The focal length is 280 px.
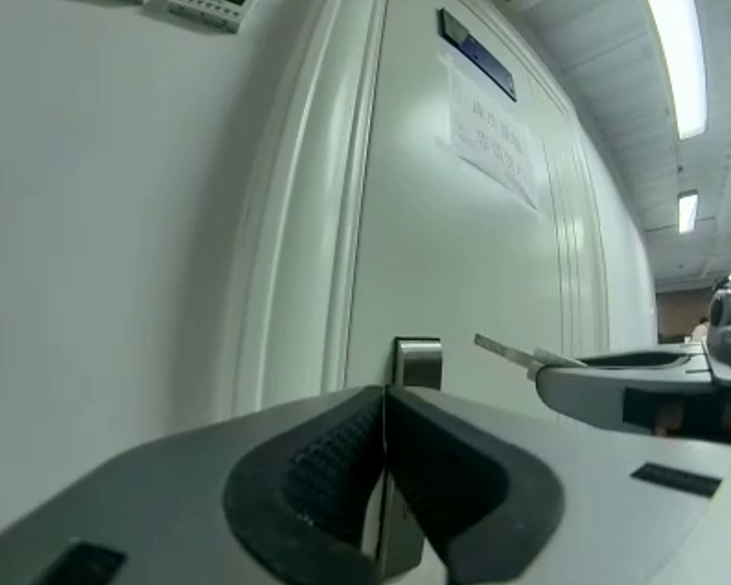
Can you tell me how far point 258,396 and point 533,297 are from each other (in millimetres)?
508

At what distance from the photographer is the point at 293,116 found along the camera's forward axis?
216mm

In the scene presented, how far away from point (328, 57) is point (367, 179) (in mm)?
148

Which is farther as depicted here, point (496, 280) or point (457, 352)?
point (496, 280)

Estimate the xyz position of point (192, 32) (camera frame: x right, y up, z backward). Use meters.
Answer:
(-0.182, 0.257, -0.182)

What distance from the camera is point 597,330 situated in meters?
0.759

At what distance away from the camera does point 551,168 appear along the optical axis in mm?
635

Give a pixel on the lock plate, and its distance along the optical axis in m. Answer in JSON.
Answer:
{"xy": [417, 363], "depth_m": 0.312}

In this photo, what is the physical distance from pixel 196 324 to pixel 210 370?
38mm

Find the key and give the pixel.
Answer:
[503,348]

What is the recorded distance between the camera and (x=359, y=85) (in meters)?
0.286

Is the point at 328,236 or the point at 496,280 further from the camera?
the point at 496,280

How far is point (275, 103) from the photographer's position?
0.234 meters

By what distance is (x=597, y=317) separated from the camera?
76.3cm

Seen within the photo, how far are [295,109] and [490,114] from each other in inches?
17.95

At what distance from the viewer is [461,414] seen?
84mm

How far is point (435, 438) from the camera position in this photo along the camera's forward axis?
8.2 cm

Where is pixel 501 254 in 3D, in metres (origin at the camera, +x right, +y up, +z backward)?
(0.232, 0.060, -0.439)

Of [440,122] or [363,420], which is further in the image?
[440,122]
